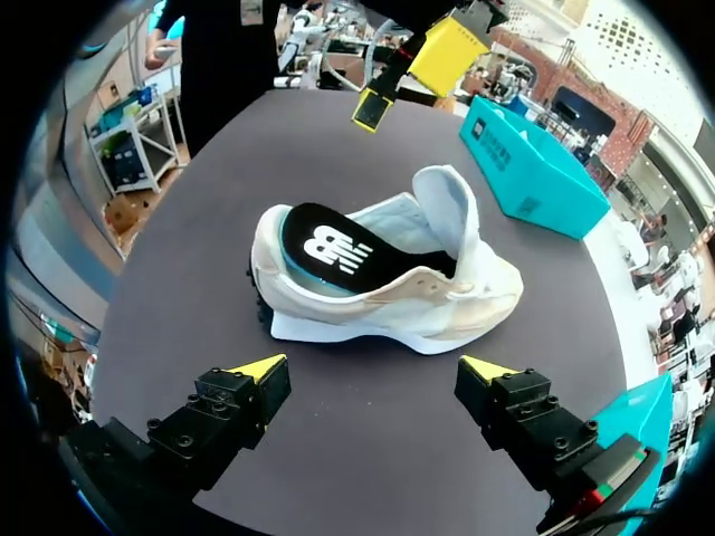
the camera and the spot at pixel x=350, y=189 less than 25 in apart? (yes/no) Yes.
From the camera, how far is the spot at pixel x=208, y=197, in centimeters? 29.4 cm.
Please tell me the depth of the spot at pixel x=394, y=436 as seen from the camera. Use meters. 0.186 m.
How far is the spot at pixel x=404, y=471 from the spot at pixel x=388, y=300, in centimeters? 17.4 cm.
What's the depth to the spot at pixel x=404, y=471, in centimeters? 16.6 cm.
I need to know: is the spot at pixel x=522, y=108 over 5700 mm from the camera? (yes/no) No.
